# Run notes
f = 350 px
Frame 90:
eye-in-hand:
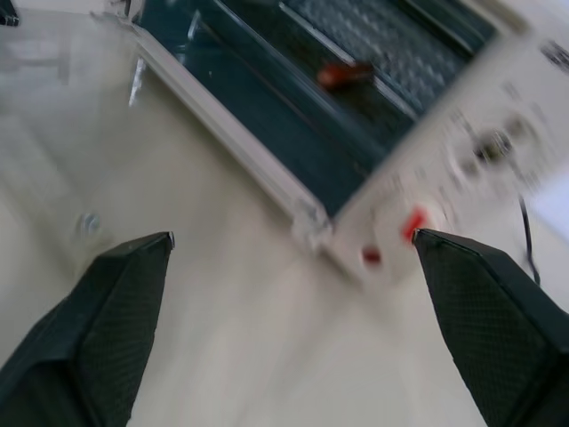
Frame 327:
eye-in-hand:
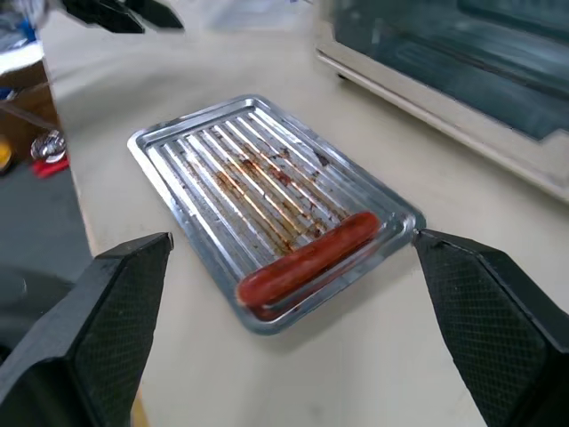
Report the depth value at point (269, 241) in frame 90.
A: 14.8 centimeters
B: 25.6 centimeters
B: 25.6 centimeters
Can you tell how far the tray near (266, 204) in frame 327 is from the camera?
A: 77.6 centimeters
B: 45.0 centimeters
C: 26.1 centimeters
C: 26.1 centimeters
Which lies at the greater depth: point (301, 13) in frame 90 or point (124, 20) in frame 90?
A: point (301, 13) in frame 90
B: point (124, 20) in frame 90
A: point (301, 13) in frame 90
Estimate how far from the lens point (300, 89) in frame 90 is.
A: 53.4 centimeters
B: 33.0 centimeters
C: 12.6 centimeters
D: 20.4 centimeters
B: 33.0 centimeters
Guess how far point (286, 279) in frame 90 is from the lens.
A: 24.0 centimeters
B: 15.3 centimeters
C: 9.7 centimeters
A: 24.0 centimeters
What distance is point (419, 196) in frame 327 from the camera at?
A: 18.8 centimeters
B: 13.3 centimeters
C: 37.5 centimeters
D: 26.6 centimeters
D: 26.6 centimeters
